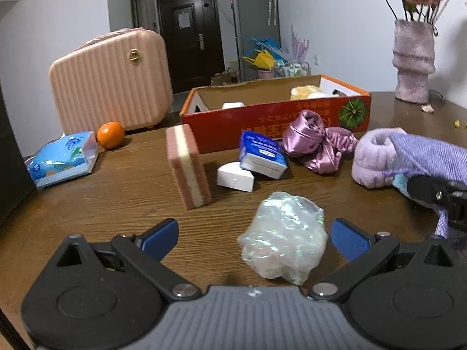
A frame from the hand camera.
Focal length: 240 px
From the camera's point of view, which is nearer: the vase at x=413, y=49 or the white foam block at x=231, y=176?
white foam block
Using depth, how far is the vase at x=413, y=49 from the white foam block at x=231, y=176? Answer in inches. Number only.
23.4
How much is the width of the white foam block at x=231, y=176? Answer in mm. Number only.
44
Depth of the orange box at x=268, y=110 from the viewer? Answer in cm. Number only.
36.5
